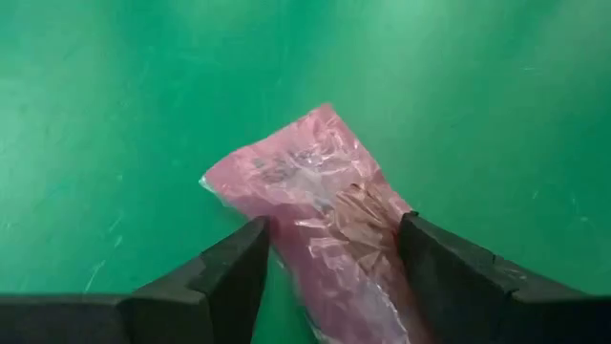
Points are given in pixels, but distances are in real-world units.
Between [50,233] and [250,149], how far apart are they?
74 millimetres

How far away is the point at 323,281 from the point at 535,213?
83 millimetres

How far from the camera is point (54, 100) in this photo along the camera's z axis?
0.410 ft

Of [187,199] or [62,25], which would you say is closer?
[187,199]

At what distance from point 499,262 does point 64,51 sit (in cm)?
18.0

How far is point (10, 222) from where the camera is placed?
106 mm

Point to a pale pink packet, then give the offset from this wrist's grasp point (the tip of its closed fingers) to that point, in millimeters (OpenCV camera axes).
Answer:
(329, 215), offset (-3, -5, -4)

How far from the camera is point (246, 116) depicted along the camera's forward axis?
0.124m

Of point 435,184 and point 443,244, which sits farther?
point 435,184

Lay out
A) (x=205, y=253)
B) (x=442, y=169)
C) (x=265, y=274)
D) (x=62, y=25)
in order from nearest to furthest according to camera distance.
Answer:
(x=205, y=253) → (x=265, y=274) → (x=442, y=169) → (x=62, y=25)

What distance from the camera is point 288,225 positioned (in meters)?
0.105

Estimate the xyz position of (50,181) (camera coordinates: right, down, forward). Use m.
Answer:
(-0.095, 0.002, 0.112)

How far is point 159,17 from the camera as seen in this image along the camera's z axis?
0.468ft

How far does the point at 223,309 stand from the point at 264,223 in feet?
0.127

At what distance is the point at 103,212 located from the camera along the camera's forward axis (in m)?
0.108

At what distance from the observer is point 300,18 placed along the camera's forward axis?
0.476 feet

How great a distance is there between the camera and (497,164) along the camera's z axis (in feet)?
0.394

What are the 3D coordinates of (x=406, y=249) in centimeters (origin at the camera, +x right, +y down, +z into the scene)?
(3.2, 2.5, 10.1)
